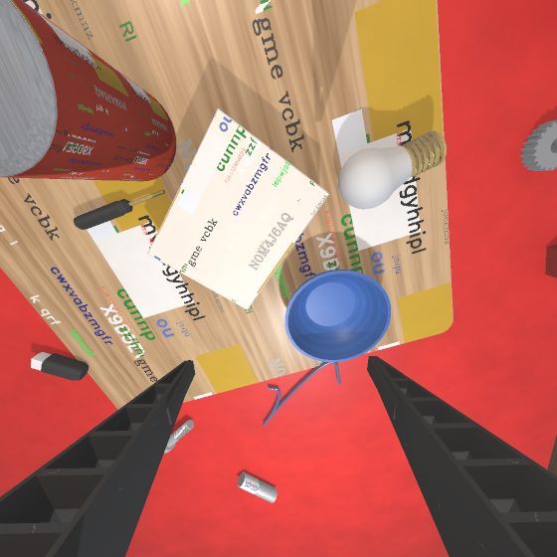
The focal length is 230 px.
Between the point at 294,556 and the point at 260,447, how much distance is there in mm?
338

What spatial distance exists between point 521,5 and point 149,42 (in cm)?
26.7

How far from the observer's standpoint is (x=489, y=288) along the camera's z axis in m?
0.249

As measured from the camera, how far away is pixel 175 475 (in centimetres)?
35.9

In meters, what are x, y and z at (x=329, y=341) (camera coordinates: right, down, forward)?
(0.055, 0.068, 0.252)

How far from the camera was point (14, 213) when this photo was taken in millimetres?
210

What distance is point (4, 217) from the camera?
21.1 centimetres

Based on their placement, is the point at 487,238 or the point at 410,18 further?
the point at 487,238

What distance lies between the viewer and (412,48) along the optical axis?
0.172 meters

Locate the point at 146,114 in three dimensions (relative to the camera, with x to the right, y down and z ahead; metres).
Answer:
(-0.082, -0.101, 0.144)

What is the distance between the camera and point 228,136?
0.156 metres

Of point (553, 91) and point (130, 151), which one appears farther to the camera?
point (553, 91)

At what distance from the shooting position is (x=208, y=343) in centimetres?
26.7

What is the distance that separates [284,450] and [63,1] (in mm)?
503

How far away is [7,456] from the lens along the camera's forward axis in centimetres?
33.4

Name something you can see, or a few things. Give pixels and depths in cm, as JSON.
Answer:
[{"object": "bowl", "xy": [337, 315], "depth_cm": 25.2}, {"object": "screwdriver", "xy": [109, 212], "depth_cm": 20.0}, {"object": "bulb", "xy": [388, 169], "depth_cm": 16.4}, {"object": "box", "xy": [236, 213], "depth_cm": 17.5}, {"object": "bolt", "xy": [179, 435], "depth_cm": 30.4}, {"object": "gear", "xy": [540, 148], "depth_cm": 19.0}]

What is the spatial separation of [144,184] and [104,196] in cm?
3.8

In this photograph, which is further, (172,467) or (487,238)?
(172,467)
